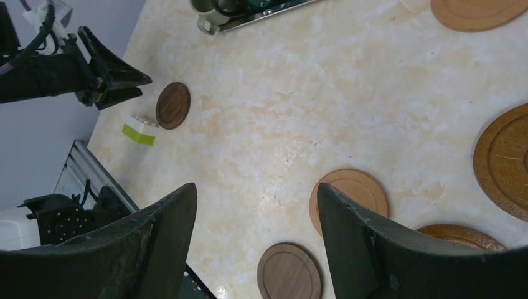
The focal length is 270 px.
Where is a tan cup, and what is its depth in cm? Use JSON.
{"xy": [212, 18], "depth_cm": 41.4}
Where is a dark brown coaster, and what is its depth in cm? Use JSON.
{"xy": [173, 106], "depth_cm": 49.8}
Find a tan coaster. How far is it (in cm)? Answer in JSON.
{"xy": [352, 182], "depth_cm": 30.8}
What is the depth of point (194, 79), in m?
0.49
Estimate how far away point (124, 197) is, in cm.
54.6
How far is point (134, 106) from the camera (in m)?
0.57
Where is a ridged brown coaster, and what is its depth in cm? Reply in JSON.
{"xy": [457, 233], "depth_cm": 24.8}
